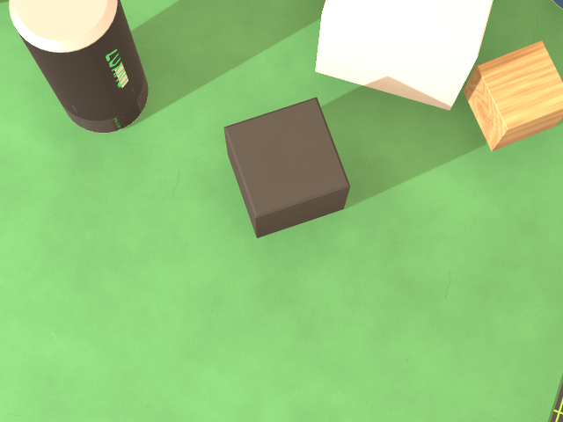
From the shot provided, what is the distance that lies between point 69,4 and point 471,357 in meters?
0.298

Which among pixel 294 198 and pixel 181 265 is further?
pixel 181 265

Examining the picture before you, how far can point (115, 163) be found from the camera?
60.3 centimetres

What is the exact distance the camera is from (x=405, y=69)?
0.574m

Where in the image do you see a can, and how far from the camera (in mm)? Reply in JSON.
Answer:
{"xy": [85, 59], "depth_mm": 495}

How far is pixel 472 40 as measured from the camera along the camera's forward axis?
20.91 inches

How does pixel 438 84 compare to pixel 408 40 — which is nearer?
pixel 408 40

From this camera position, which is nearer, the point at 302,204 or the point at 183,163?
the point at 302,204

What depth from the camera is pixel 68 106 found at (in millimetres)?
569

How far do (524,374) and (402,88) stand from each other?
0.184 metres

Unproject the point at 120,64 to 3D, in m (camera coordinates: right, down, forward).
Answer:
(-0.085, -0.078, 0.528)

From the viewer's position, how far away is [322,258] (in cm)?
59.0

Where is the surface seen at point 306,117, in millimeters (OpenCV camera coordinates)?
(14, -52, 553)

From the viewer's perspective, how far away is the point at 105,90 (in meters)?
0.539

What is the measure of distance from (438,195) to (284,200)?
0.361 ft

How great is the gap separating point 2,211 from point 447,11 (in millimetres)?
285

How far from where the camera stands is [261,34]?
2.047 ft

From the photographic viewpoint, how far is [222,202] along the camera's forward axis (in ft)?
1.962
